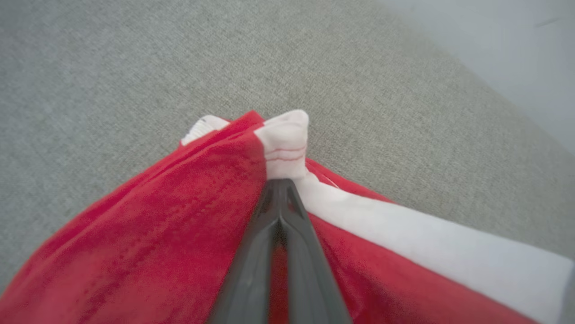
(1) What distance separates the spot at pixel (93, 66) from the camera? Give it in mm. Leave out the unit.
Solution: 111
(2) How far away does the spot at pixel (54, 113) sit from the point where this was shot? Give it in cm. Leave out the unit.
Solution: 10.4
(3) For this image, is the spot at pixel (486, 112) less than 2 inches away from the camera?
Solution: No.
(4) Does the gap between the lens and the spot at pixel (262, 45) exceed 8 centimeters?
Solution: Yes.
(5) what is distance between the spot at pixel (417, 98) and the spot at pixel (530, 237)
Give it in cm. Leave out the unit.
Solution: 9.4
